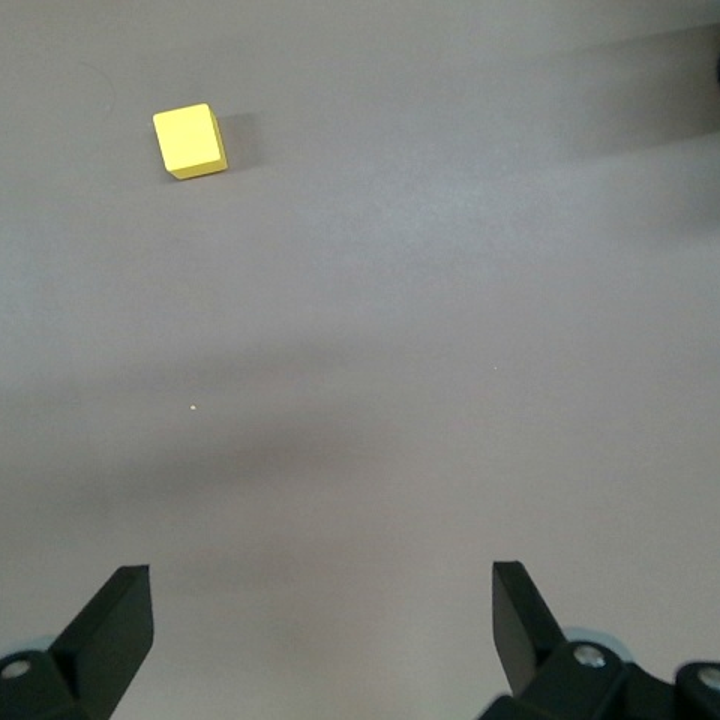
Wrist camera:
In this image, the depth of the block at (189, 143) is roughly 0.504 m.
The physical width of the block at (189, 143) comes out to 0.055 m.
